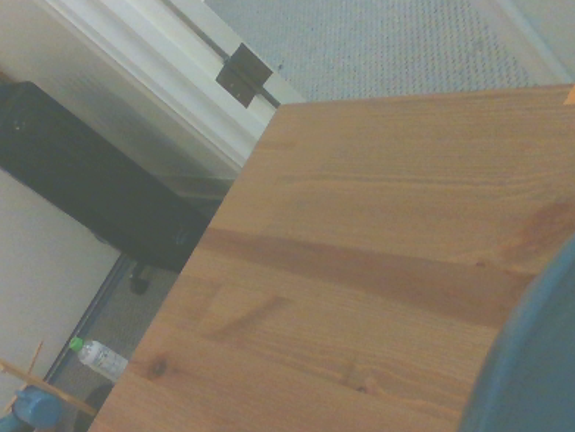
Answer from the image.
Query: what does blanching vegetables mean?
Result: Brief boil, then ice water
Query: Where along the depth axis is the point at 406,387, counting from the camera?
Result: 50.9 cm
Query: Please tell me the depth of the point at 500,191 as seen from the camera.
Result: 54.8 cm
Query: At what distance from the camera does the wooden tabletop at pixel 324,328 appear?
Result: 58.5 cm
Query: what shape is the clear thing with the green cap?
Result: It's roughly cylindrical, like a typical drink bottle.
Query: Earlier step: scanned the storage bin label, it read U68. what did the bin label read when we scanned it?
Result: U68
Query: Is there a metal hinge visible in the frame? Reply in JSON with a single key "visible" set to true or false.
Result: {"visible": true}
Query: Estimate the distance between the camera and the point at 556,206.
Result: 51.1 cm
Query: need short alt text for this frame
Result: A tilted view of a bare wooden surface beside a doorway, with a dark case-like object against the wall.
